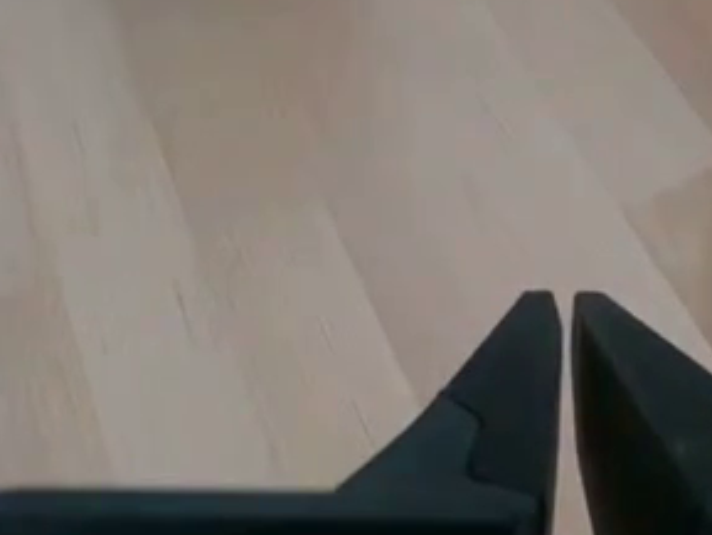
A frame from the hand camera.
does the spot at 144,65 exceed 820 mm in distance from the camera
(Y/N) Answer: N
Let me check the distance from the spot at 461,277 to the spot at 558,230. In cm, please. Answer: Looks like 3.8 cm.
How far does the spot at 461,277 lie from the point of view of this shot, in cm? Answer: Close to 27.6 cm.
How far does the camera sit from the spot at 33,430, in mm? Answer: Its depth is about 281 mm.
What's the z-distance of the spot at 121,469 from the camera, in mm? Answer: Roughly 270 mm.
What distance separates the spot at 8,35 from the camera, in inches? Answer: The depth is 14.0 in.
